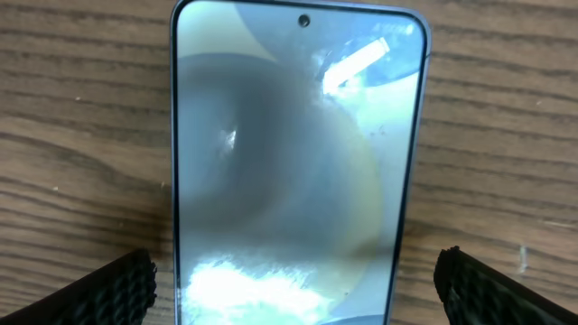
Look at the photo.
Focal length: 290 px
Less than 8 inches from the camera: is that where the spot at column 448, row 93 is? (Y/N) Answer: Y.
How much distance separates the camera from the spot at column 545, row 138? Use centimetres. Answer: 10.4 centimetres.
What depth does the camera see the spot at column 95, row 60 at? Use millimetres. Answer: 90 millimetres.
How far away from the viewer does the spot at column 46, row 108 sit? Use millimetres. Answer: 92 millimetres.
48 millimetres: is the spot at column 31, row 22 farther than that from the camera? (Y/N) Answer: Y.
